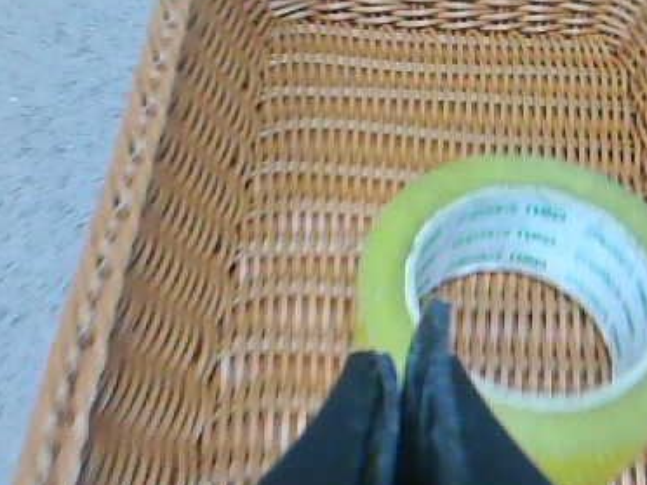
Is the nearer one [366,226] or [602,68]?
[366,226]

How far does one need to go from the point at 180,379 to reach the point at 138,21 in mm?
211

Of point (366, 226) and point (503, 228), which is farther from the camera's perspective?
point (366, 226)

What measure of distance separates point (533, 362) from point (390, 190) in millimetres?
94

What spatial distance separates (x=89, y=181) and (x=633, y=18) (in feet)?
0.846

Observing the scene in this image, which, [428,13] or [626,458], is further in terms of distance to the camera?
[428,13]

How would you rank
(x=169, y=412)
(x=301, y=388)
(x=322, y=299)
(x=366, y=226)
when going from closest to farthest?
(x=169, y=412), (x=301, y=388), (x=322, y=299), (x=366, y=226)

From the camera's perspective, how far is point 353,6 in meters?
0.410

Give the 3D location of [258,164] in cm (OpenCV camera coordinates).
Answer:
(-2.7, -3.3, 36.0)

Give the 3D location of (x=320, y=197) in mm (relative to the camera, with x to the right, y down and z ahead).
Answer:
(-1, -18, 349)

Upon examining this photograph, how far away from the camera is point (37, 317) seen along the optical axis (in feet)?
1.081

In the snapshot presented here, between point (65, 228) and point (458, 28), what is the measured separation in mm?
203

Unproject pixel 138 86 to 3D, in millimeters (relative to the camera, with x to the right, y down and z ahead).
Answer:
(-65, -55, 308)

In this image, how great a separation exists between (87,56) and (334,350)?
0.650 feet

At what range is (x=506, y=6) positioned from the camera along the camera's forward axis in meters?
0.404

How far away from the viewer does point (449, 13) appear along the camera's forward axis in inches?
16.07

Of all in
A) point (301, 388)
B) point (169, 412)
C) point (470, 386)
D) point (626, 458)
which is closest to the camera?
point (470, 386)

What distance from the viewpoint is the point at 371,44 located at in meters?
0.404

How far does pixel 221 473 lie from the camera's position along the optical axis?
28.1 centimetres

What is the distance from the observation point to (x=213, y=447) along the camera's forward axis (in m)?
0.286

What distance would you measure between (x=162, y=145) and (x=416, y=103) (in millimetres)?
132

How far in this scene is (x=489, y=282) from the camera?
322 millimetres

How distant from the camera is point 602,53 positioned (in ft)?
1.311
